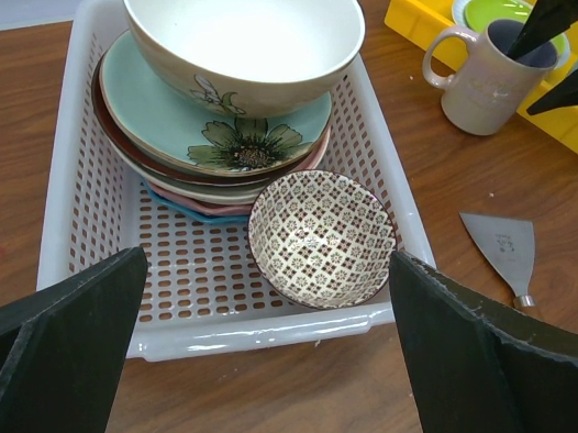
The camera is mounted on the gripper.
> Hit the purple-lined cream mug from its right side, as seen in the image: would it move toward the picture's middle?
Yes.
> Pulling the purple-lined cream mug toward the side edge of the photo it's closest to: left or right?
Right.
